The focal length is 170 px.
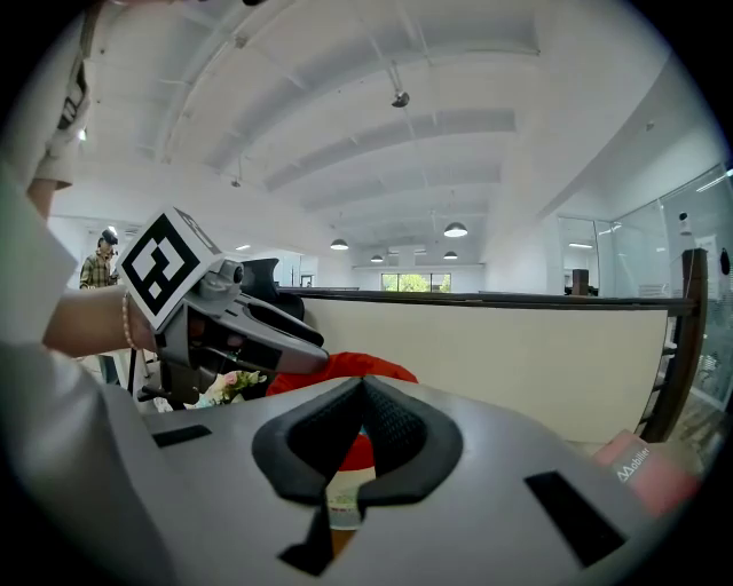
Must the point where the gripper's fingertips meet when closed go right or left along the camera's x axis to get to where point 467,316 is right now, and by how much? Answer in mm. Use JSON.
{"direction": "right", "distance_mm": 299}

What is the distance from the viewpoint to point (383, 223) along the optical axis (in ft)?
17.274

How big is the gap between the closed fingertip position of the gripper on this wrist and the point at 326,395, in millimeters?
28

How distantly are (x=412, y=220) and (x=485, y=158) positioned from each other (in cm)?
263.7

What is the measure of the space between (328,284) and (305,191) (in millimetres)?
3129

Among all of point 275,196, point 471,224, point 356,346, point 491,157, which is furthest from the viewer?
point 471,224

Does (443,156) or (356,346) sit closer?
(356,346)

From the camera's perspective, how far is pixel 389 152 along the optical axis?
2799 mm

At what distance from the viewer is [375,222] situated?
206.17 inches

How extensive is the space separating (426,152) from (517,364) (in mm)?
3704

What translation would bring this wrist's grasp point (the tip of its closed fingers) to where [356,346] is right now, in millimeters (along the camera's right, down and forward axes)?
(-20, 147, 478)

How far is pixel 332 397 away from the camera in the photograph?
0.260 ft

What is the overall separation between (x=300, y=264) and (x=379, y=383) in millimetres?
6138

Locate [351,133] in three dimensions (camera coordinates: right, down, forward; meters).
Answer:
(-0.239, -2.760, 2.441)

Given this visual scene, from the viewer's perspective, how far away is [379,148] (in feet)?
8.945

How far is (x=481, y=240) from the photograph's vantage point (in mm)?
4909

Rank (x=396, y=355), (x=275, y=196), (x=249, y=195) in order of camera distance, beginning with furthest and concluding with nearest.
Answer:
(x=275, y=196)
(x=249, y=195)
(x=396, y=355)

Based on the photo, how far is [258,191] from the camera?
371.9cm

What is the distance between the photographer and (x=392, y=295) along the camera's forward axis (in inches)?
22.56

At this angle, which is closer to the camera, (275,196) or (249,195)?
(249,195)

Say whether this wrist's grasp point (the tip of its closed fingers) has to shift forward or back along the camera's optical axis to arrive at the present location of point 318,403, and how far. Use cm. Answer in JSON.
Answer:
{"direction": "back", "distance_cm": 3.5}

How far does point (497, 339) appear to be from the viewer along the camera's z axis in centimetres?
40.4

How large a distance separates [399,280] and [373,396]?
5.995 m

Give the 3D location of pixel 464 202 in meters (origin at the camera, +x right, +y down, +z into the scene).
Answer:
(2.545, -2.223, 3.777)

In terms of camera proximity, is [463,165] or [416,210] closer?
[463,165]

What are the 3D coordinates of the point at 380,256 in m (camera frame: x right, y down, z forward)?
(0.616, -1.220, 6.466)

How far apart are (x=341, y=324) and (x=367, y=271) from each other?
5797mm
